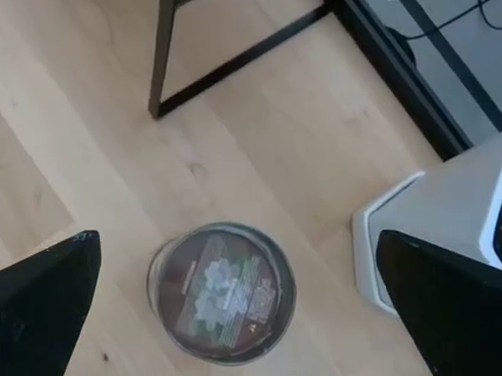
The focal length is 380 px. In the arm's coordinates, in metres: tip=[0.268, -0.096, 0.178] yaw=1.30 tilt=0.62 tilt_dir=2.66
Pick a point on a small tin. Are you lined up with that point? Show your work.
Small tin: at (222, 292)
Where the gripper would land if lowered vertically: (191, 260)
Error right in the picture ~ 0.018 m
Error up in the picture ~ -0.017 m
Picture right, in the arm's axes = (cos(yaw), sin(yaw)) = (cos(1.30), sin(1.30)) = (0.267, 0.964)
Picture up, in the arm's axes = (-sin(yaw), cos(yaw)) = (-0.964, 0.267)
Move = error right * picture right + error up * picture up = 0.018 * (0.267, 0.964) + (-0.017) * (-0.964, 0.267) = (0.021, 0.013) m
Goal = tip + move = (0.268, -0.096) + (0.021, 0.013) = (0.289, -0.083) m
Length of the move = sqrt(0.021**2 + 0.013**2) = 0.025 m
Lined up (within 0.02 m)? 0.025 >= 0.02, so no
